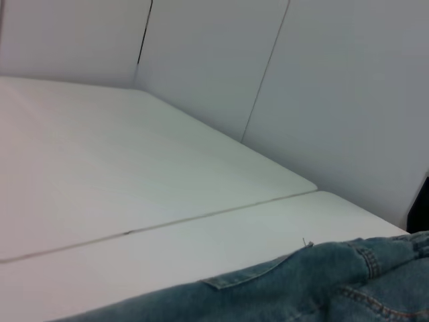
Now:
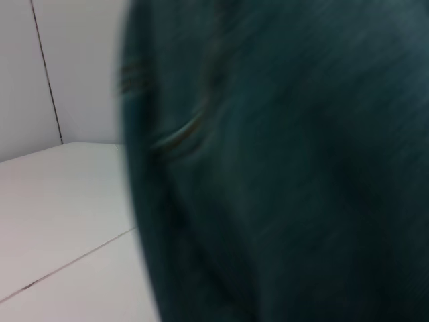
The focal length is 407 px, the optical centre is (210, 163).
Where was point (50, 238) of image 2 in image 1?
[139, 192]
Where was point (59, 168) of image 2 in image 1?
[134, 117]
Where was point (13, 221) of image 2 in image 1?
[102, 157]
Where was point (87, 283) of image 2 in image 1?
[179, 254]
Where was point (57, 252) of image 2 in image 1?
[148, 210]
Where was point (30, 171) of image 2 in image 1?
[108, 108]
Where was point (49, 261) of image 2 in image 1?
[143, 217]
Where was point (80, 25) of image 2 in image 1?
out of view
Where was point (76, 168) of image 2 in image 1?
[150, 125]
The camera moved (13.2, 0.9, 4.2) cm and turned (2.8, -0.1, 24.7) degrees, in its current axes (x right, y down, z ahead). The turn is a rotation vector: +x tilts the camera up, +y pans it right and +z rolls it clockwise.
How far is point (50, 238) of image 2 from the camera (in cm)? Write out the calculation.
Same point in image 1: (139, 192)
Lens distortion: small
Corrected for the turn = (139, 192) rotated by (-2.8, 0.1, -24.7) degrees = (162, 239)
Disparity in x = 162 − 50 = 112 px
Pixels from centre = 162 − 210 = -48 px
Depth = (focal length × move right − pixels from centre × move ahead) ÷ disparity = (407 × 13.2 − (-48) × 4.2) ÷ 112 = (5372.4 − (-201.6)) ÷ 112 = 5574 ÷ 112 = 49.8 cm
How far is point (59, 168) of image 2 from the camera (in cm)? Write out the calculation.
Same point in image 1: (134, 117)
Lens distortion: small
Corrected for the turn = (134, 117) rotated by (-2.8, 0.1, -24.7) degrees = (127, 172)
Disparity in x = 127 − 59 = 68 px
Pixels from centre = 127 − 210 = -83 px
Depth = (focal length × move right − pixels from centre × move ahead) ÷ disparity = (407 × 13.2 − (-83) × 4.2) ÷ 68 = (5372.4 − (-348.6)) ÷ 68 = 5721 ÷ 68 = 84.1 cm
